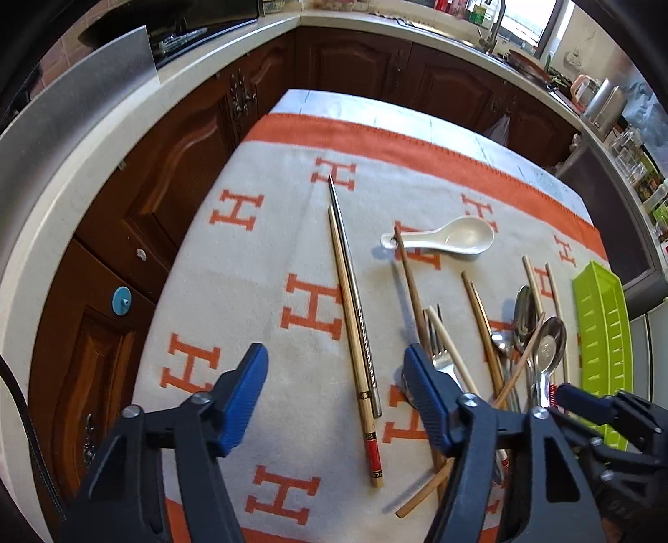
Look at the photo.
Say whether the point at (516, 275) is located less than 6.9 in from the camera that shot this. No.
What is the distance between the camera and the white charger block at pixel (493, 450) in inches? No white charger block in view, so I can't say.
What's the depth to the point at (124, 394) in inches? About 9.6 in.
